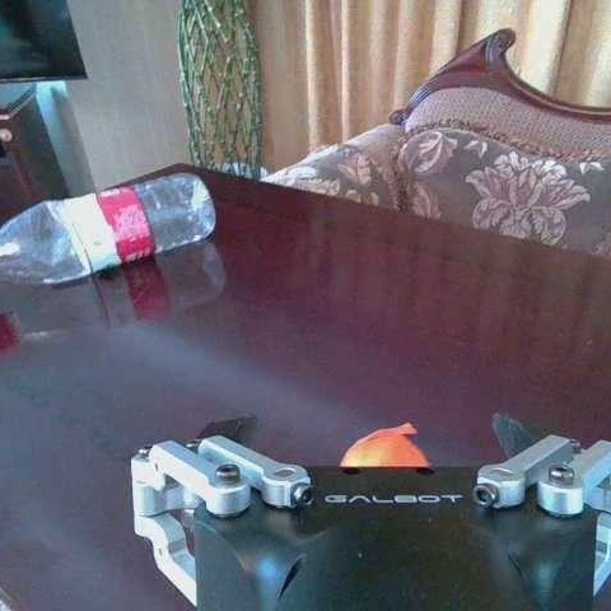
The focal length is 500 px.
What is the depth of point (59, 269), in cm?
41.9
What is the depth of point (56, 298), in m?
0.407
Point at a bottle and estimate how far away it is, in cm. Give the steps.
Pixel: (59, 241)
Edge pixels: (73, 199), (89, 274)
Size in pixels = √((89 - 73)² + (274 - 199)²) = 77 px
Actual size ≈ 6.3 cm
Distance = focal length · actual size / size in pixels = 500 · 6.3 / 77 = 40.9 cm
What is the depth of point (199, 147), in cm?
198.2
